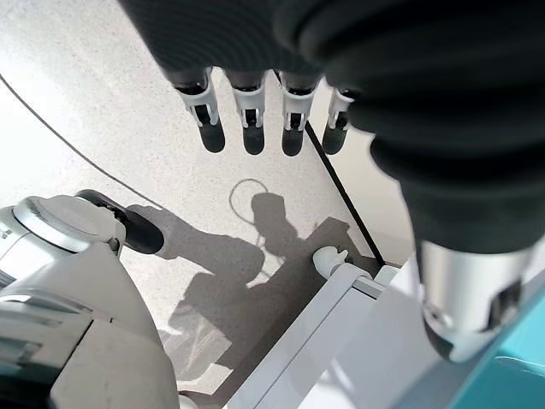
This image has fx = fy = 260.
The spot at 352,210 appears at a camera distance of 87.6 cm.
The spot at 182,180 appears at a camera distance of 65.7 cm.
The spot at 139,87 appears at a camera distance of 60.8 cm.
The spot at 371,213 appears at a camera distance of 79.2 cm.
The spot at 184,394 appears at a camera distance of 68.3 cm.
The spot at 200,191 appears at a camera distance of 67.8 cm.
